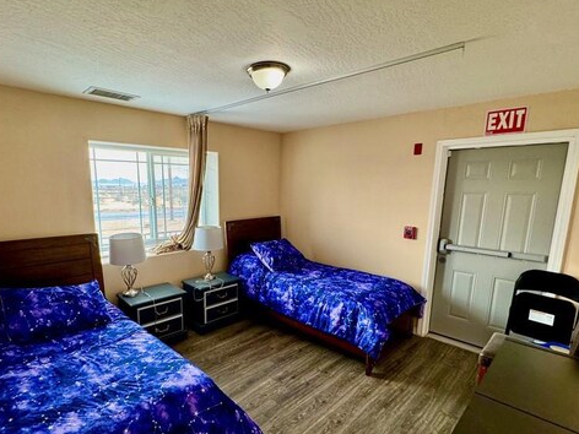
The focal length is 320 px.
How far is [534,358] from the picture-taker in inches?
65.5

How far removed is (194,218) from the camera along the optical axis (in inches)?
135

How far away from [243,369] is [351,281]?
1.40 m

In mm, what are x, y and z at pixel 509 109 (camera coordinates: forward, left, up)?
(2857, -1756, 850)

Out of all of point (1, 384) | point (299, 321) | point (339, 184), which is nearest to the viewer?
point (1, 384)

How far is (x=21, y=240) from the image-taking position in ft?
7.51

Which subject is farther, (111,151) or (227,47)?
(111,151)

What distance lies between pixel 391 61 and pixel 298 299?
2.10 m

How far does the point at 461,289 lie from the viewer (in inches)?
129

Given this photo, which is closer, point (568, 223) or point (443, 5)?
point (443, 5)

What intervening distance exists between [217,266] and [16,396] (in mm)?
2529

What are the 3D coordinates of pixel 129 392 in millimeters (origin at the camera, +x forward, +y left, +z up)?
(1433, 789, -865)

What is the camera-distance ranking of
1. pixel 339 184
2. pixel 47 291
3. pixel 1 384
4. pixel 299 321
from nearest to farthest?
pixel 1 384
pixel 47 291
pixel 299 321
pixel 339 184

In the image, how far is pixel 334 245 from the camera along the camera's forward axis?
4.06m

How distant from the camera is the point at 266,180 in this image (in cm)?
437

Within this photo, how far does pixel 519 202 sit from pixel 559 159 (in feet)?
1.32

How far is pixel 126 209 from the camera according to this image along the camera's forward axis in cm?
313

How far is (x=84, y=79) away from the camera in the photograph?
2.15 m

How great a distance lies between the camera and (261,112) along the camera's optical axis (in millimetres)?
3244

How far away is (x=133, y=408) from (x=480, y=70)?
2.73 m

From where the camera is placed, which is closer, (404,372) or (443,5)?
(443,5)

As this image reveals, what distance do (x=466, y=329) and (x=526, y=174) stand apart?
4.94 ft

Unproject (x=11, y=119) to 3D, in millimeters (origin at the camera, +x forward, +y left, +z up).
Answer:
(2270, 2105, 732)
